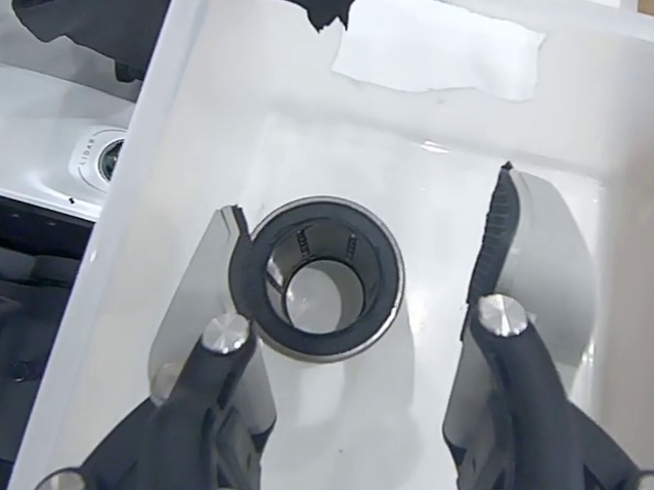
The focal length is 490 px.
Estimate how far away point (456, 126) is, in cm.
23.0
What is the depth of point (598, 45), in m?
0.160
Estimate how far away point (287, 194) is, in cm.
23.0
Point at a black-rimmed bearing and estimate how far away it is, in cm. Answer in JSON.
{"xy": [279, 249], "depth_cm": 16.3}
